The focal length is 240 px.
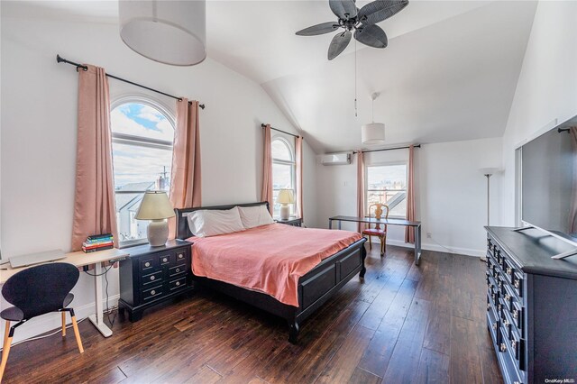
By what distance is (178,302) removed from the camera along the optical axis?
2.91m

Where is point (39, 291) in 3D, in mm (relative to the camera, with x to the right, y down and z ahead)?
(-1829, 731, 1762)

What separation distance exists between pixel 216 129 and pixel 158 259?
2.18m

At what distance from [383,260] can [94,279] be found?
4242 millimetres

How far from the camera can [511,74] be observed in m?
3.38

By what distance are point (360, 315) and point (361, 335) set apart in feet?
1.21

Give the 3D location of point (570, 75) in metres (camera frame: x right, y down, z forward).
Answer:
(2.17, -0.90, 1.85)

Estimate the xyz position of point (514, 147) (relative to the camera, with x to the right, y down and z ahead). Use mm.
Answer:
(3384, -669, 3598)

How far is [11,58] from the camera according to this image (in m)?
2.15

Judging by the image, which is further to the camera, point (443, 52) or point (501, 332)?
point (443, 52)

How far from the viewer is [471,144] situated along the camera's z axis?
186 inches

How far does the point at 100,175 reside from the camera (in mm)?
2570

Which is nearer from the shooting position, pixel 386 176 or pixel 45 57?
pixel 45 57

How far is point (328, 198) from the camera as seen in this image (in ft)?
21.3

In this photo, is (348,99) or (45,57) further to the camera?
(348,99)

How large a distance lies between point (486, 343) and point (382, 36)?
9.78 ft

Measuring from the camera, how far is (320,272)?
246 centimetres

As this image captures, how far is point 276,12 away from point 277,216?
3.73 m

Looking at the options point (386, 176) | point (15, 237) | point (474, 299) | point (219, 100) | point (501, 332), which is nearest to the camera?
point (501, 332)

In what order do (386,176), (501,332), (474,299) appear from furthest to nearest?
(386,176) → (474,299) → (501,332)

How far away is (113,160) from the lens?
2.83m

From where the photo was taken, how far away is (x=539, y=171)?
187 cm

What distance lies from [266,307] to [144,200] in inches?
70.1
